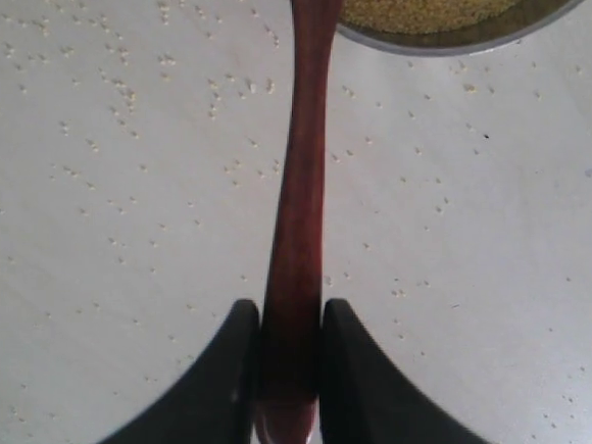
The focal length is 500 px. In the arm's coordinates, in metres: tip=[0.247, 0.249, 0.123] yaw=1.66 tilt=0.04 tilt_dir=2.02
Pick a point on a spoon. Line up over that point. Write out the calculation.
Spoon: at (287, 393)
Spot straight below the gripper: (291, 336)
Error right in the image ~ -0.001 m
Error up in the image ~ -0.001 m
Image right, in the arm's axes = (cos(yaw), sin(yaw)) = (cos(1.66), sin(1.66)) = (-0.089, 0.996)
Image up, in the arm's axes = (-sin(yaw), cos(yaw)) = (-0.996, -0.089)
Move = error right * image right + error up * image up = -0.001 * (-0.089, 0.996) + (-0.001) * (-0.996, -0.089) = (0.001, -0.001) m
Goal = tip + move = (0.247, 0.249) + (0.001, -0.001) = (0.248, 0.248) m
Length of the move = sqrt(0.001**2 + (-0.001)**2) = 0.001 m
Lined up before the move (within 0.02 m)? 0.001 < 0.02, so yes
